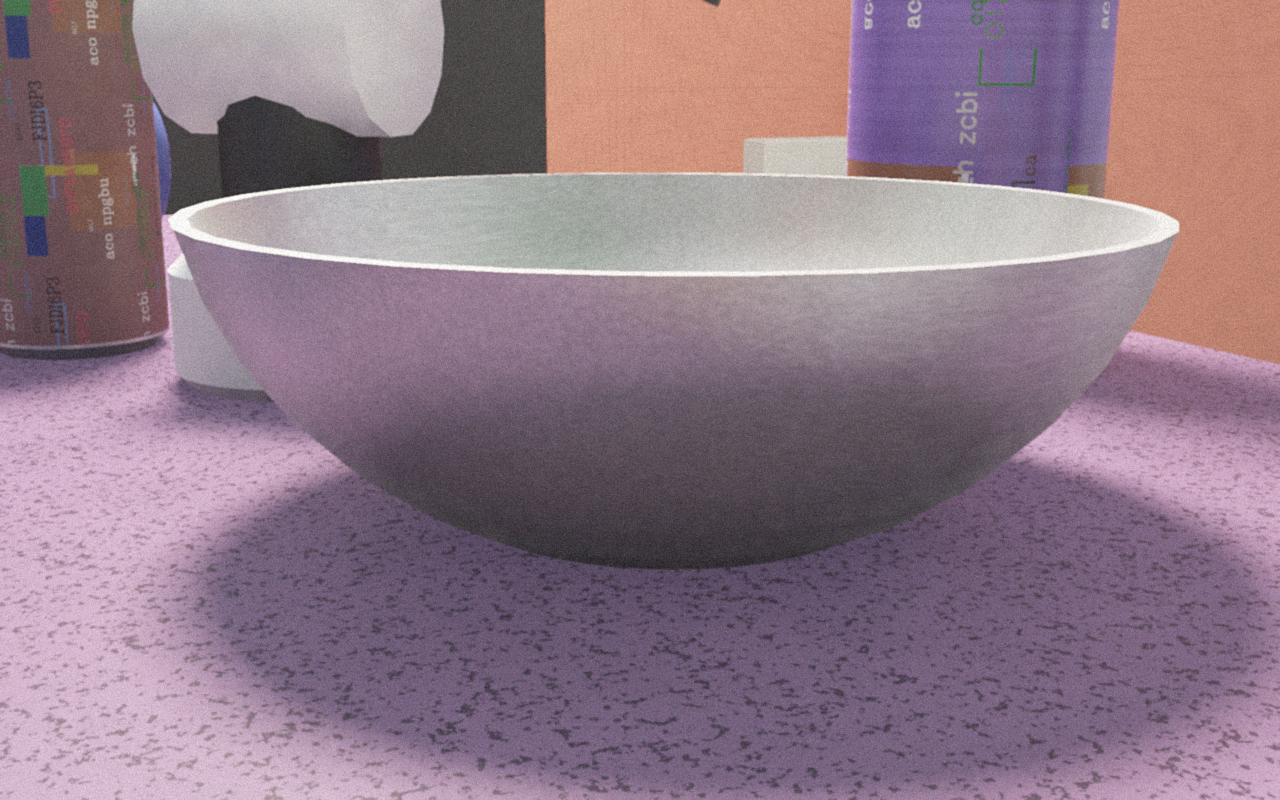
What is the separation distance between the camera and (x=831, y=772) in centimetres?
17.5

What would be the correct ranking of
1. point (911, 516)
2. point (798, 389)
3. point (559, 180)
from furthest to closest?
point (559, 180) → point (911, 516) → point (798, 389)

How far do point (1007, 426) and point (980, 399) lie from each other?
0.015 m

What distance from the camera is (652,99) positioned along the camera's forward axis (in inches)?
121.60

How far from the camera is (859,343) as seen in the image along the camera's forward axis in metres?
0.191

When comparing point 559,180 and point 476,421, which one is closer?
point 476,421

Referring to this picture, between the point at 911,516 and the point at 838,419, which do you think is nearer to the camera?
the point at 838,419

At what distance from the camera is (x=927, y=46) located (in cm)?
39.0

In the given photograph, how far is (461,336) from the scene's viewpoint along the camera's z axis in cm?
19.3

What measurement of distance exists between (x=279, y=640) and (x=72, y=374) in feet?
0.709

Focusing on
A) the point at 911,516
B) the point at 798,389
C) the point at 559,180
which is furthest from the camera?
the point at 559,180

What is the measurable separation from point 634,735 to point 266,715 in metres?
0.049

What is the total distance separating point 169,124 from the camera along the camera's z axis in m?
0.856

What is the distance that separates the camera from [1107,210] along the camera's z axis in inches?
11.11

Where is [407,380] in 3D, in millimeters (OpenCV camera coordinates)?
(-33, -3, 202)

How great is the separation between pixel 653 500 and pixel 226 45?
20.6 cm

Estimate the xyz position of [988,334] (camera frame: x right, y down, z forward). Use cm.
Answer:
(4.9, -0.9, 19.9)

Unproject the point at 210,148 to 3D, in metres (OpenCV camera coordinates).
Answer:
(-0.262, -0.153, 0.869)

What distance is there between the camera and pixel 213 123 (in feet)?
1.236

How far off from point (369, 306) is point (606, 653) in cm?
6.1

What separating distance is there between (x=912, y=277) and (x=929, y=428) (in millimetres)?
29

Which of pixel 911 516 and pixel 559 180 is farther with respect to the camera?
pixel 559 180

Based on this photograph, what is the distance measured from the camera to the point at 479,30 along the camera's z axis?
92.4 centimetres
